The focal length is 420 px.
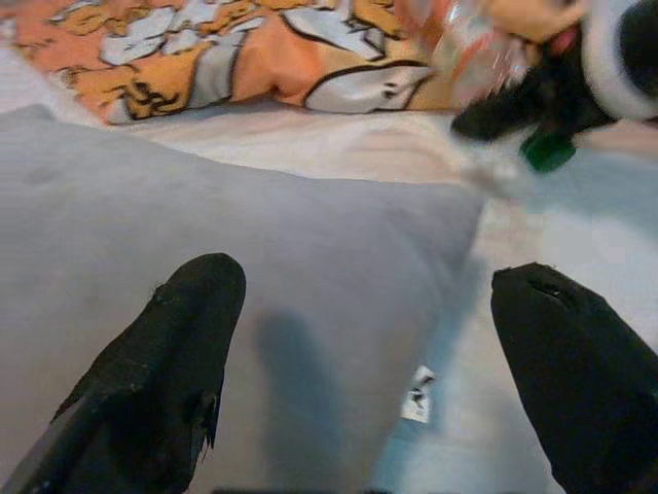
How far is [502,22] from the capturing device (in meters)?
0.247

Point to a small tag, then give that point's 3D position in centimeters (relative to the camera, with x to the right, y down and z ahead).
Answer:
(416,393), at (3.8, 6.6, 19.2)

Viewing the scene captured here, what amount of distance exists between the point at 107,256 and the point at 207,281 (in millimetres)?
95

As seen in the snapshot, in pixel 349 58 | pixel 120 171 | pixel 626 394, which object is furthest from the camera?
pixel 349 58

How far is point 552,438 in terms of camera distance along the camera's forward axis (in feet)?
0.259

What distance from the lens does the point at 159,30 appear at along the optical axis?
668mm

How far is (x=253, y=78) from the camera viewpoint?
437 millimetres

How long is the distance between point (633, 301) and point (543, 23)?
182 mm

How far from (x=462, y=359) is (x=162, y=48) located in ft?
1.960

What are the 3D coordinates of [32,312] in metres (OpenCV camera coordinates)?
(-0.107, 0.023, 0.152)

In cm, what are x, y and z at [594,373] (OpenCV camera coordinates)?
(4.2, 2.0, 6.9)

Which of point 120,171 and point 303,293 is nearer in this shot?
point 303,293

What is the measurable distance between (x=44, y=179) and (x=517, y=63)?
0.856 ft

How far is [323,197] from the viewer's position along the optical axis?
18.8 centimetres

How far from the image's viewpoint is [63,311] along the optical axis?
5.89 inches

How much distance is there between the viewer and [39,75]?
0.669 metres

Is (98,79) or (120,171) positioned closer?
(120,171)

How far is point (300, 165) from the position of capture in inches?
16.19
